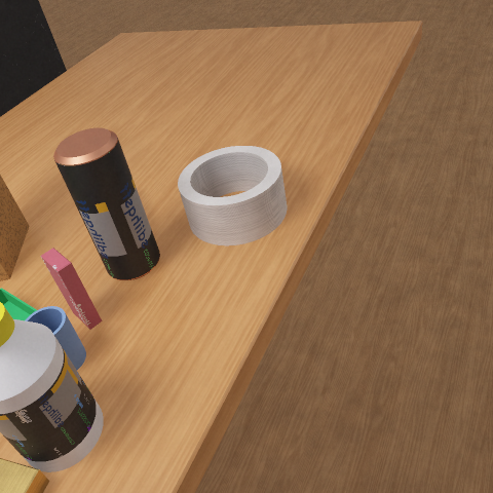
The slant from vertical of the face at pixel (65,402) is 0°.
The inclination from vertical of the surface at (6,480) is 90°.
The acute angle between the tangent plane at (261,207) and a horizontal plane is 90°.
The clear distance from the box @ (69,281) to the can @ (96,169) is 4 cm.
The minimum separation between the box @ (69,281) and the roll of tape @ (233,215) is 12 cm.
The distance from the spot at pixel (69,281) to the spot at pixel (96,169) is 9 cm.
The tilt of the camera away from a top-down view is 50°.
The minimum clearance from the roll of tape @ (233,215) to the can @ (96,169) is 4 cm.
